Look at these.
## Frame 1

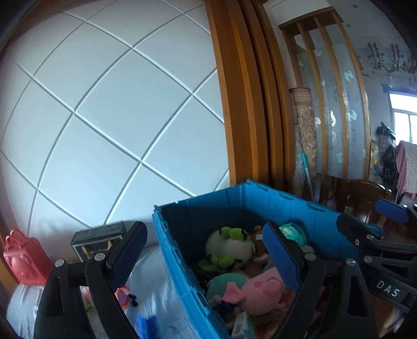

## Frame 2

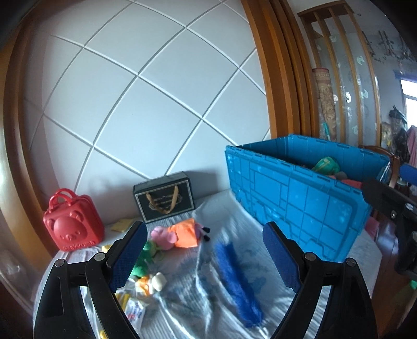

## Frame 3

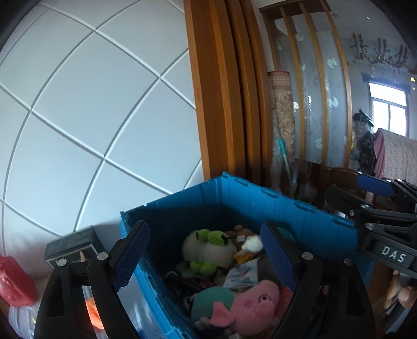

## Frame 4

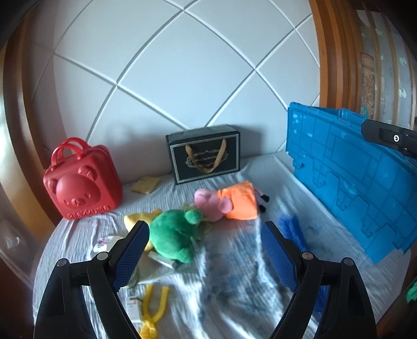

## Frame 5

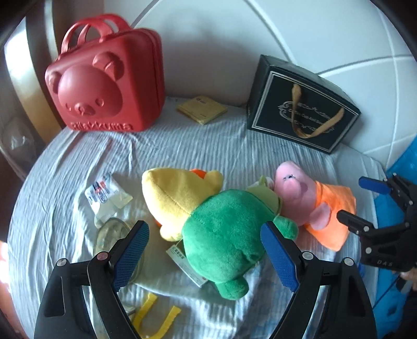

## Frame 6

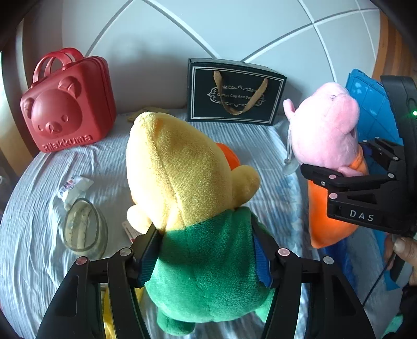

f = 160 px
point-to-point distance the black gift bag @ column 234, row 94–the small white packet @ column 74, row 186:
43.9 cm.
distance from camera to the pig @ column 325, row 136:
10.9 cm.
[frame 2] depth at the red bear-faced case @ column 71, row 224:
50.0 cm.
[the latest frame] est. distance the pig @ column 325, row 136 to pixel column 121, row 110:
61.0 cm.
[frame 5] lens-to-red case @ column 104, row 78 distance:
20.2 cm.
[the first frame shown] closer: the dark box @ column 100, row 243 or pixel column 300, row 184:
The dark box @ column 100, row 243.
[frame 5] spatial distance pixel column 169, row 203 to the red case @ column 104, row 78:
24.8 cm.
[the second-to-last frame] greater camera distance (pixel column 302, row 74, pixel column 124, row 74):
Pixel column 302, row 74.
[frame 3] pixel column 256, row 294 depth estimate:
23.7 cm.
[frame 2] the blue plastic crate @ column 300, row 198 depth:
32.2 cm.
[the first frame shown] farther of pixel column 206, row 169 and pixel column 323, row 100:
Pixel column 323, row 100.
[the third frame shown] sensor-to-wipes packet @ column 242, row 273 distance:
31.7 cm.
